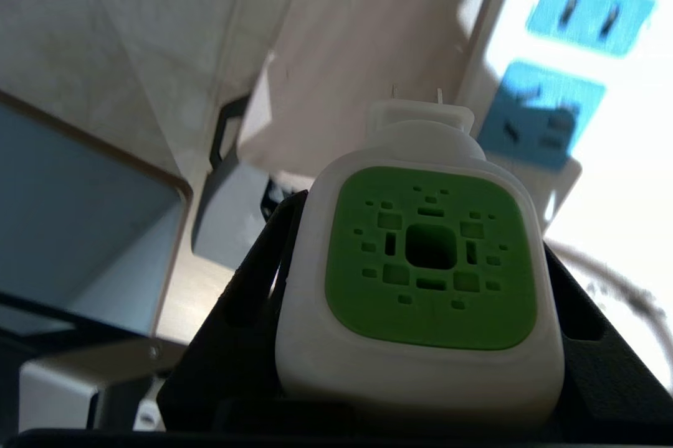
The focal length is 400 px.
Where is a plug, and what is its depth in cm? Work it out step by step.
Location: (597, 23)
Edge pixels: (527, 28), (639, 28)
Size in the image = 639 - 527 = 112 px
Real size ≈ 4.7 cm
Depth = focal length * real size / size in the image = 400 * 4.7 / 112 = 16.8 cm
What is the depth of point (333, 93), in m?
0.210
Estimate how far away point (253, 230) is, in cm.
95.3
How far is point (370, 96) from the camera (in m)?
0.208
